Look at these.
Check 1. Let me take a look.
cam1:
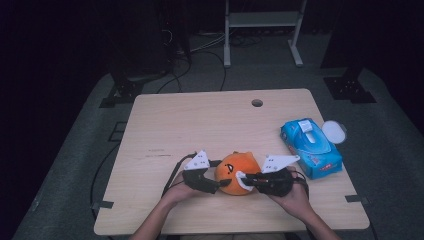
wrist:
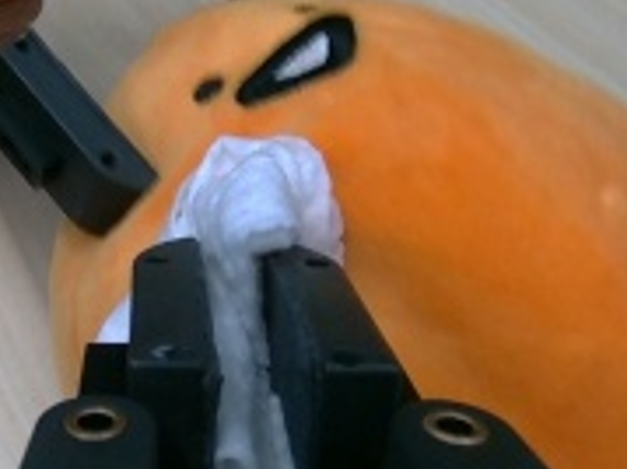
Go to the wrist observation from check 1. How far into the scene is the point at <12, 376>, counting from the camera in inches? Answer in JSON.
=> {"value_in": 7.6}
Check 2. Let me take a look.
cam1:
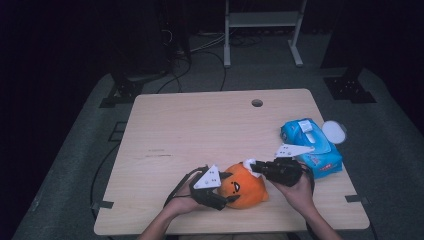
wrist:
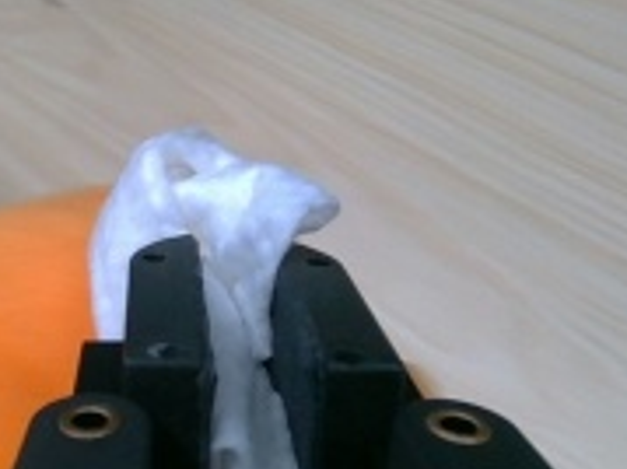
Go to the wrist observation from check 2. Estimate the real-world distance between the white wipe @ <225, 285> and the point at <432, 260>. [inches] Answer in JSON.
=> {"value_in": 5.9}
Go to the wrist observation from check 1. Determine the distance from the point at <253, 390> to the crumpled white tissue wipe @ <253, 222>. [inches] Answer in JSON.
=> {"value_in": 0.8}
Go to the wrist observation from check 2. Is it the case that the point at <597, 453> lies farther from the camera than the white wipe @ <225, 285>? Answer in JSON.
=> {"value": true}
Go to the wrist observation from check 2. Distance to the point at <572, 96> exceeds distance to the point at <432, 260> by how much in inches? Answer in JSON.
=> {"value_in": 2.0}
